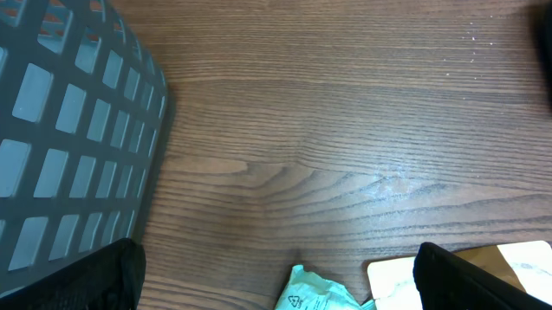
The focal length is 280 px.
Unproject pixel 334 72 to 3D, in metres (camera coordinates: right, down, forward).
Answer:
(0.059, -0.085, 0.288)

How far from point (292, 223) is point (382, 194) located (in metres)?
0.088

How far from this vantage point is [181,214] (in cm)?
28.2

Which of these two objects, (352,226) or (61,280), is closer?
(61,280)

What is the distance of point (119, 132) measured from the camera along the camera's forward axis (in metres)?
0.197

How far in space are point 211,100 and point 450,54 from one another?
0.808 ft

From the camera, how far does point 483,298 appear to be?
64mm

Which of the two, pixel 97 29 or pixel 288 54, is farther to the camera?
pixel 288 54

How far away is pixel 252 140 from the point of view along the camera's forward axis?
286mm

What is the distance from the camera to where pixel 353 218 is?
0.260 m

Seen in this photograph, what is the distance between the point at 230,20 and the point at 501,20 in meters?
0.278

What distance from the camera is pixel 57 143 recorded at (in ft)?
0.486

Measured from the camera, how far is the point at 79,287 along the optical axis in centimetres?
6.8

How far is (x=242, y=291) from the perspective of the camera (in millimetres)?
262

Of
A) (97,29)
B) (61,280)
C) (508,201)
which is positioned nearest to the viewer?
(61,280)

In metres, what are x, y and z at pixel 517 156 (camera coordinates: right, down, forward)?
(0.219, 0.001, 0.251)

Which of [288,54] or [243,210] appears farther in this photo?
[288,54]

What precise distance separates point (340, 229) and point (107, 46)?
230mm

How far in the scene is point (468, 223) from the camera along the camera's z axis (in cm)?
24.7

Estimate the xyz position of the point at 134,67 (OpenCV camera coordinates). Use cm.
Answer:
(-10.2, -6.4, 20.3)

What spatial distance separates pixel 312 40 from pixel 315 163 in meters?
0.132

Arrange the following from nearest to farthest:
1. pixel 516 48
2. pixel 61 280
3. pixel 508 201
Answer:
pixel 61 280 → pixel 508 201 → pixel 516 48

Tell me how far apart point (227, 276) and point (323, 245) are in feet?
0.313
